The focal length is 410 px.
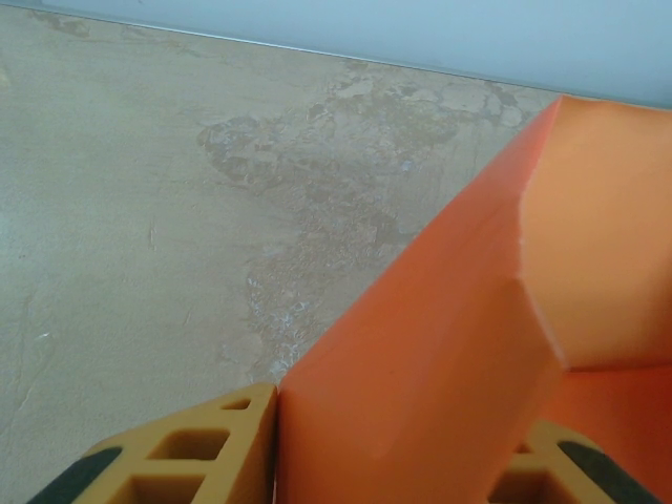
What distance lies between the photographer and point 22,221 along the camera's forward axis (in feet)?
0.84

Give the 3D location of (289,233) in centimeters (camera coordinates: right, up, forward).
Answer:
(-3.1, 1.1, 29.6)

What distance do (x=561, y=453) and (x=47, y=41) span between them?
0.46 metres

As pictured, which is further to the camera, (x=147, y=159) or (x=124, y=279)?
(x=147, y=159)

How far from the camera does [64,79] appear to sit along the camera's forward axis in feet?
1.09

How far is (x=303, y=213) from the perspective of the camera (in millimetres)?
309

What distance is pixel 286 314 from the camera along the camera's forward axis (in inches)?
10.30

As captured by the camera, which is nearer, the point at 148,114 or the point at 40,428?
the point at 40,428

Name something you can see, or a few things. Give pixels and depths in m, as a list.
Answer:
- orange block (441, 358): 0.054 m

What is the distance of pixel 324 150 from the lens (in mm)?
353

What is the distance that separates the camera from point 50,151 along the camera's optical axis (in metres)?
0.29

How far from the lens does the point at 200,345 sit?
238 millimetres

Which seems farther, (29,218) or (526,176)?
(29,218)

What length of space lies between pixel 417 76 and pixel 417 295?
44.2 cm

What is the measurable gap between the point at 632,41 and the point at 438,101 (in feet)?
1.09

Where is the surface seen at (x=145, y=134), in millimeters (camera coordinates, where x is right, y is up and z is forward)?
(-146, 89, 318)

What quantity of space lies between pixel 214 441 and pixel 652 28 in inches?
28.02

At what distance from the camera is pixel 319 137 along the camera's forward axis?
14.22 inches
